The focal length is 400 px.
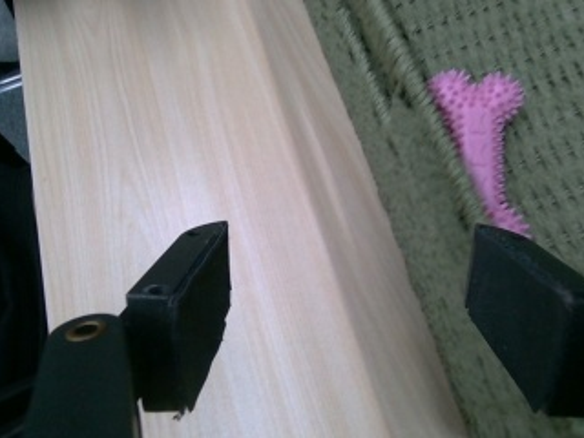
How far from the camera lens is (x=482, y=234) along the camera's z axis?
3.54 inches

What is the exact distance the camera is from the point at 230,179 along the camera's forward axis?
0.907ft

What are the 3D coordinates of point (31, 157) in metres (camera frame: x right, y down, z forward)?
(-0.198, -0.047, 0.310)

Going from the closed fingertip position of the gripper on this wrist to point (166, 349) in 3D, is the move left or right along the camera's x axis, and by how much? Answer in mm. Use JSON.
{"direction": "left", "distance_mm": 36}

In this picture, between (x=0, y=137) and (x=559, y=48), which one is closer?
(x=559, y=48)

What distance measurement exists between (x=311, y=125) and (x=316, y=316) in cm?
13.1

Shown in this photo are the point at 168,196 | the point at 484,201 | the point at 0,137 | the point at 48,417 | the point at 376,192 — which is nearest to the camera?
the point at 48,417

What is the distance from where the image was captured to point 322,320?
0.777ft

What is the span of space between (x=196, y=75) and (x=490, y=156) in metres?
0.221

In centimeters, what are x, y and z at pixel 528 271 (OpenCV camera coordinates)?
(4.5, 1.0, 7.4)

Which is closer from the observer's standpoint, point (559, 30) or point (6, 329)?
point (559, 30)

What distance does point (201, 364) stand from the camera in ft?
0.268

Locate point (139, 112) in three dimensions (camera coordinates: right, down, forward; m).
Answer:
(-0.116, -0.082, 0.307)

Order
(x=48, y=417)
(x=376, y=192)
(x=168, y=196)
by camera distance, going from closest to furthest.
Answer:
(x=48, y=417) → (x=376, y=192) → (x=168, y=196)

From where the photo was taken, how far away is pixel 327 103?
0.927 ft

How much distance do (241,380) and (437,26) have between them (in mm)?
274

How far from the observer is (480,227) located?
0.092 meters

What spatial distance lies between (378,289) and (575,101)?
0.579 ft

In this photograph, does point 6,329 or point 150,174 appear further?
point 6,329

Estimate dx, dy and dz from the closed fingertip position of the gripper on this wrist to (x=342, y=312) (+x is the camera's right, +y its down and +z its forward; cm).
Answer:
(1.6, 5.0, 12.4)

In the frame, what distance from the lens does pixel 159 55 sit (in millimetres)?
324

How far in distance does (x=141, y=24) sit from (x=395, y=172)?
0.866 feet

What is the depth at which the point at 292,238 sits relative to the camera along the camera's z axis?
0.256 metres

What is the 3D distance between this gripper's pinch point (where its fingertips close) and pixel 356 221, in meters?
0.143

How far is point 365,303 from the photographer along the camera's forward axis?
0.235m

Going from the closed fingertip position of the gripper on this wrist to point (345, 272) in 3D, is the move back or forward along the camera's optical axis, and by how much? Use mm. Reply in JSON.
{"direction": "forward", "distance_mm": 131}

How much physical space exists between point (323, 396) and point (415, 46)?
0.241 meters
